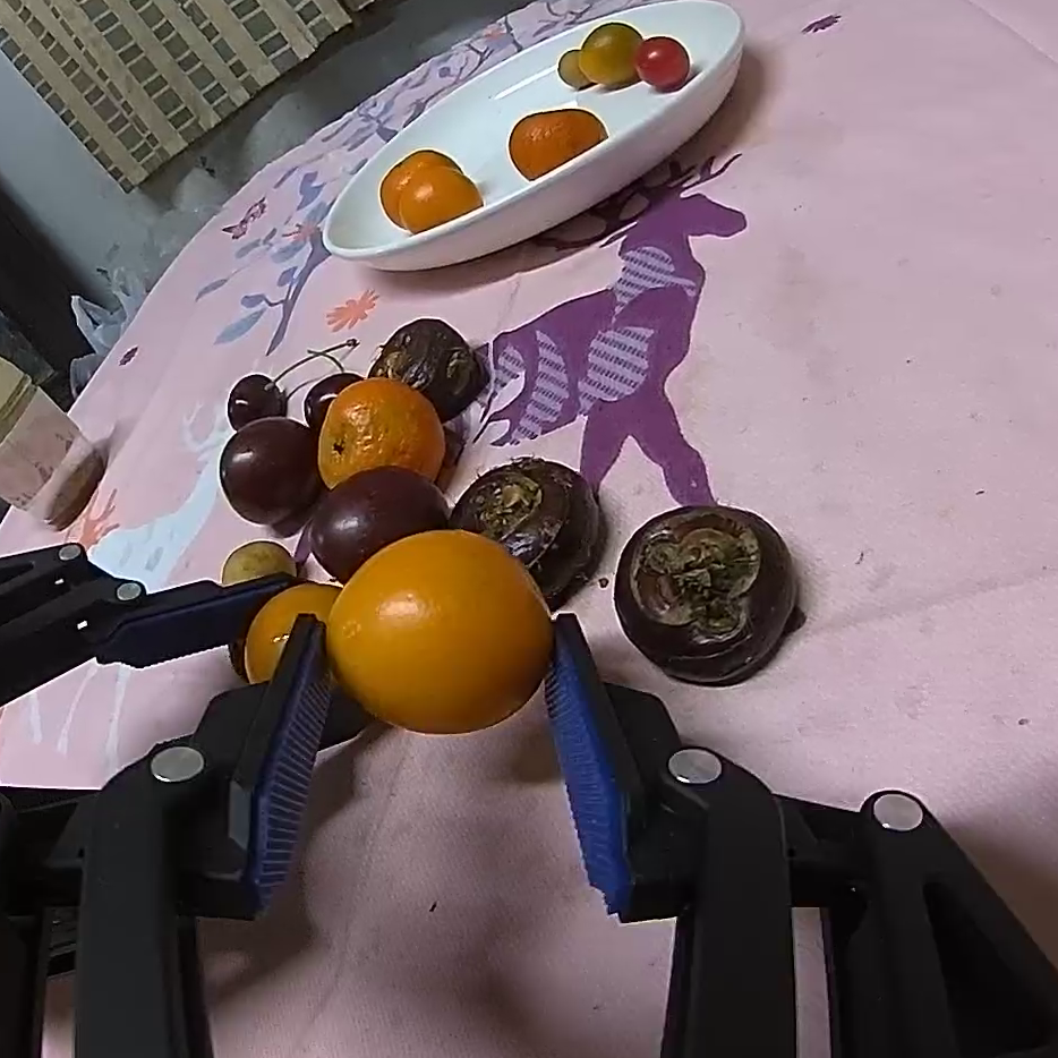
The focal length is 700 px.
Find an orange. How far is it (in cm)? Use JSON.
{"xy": [436, 629], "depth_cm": 10.3}
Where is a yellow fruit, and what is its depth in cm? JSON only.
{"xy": [606, 57], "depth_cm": 33.2}
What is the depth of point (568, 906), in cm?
10.9
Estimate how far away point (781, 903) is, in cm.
5.2
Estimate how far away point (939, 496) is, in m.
0.115
